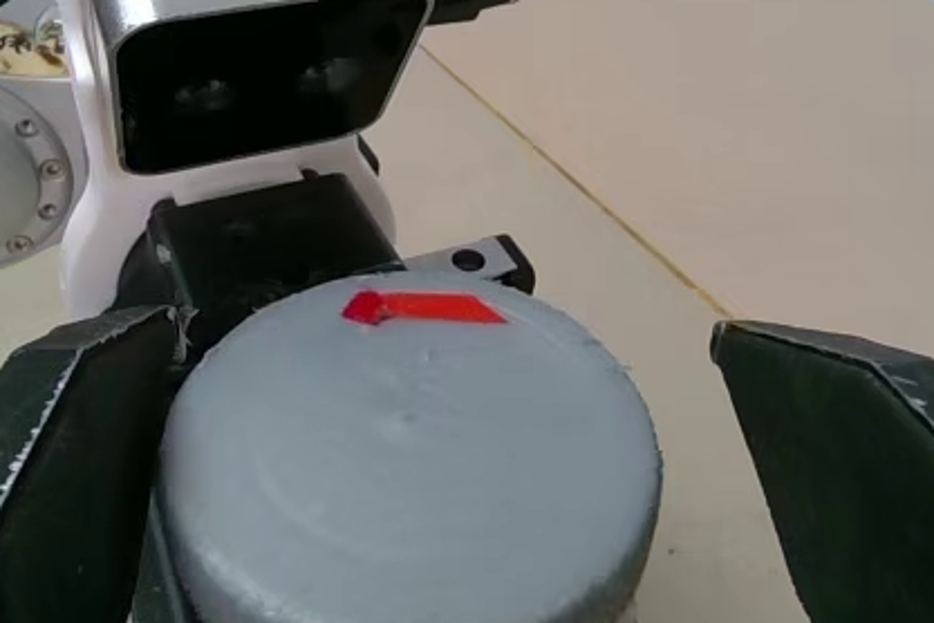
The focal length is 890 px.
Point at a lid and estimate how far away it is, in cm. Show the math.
Location: (411, 480)
Edges: (165, 446), (652, 531)
Size in pixels = sqrt((652 - 165)**2 + (531 - 446)**2) = 494 px
Physical size ~ 4.6 cm
Distance = focal length * physical size / size in pixels = 890 * 4.6 / 494 = 8.3 cm
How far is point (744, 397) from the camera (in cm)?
9.5
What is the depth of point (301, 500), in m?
0.080
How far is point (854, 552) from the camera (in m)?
0.076
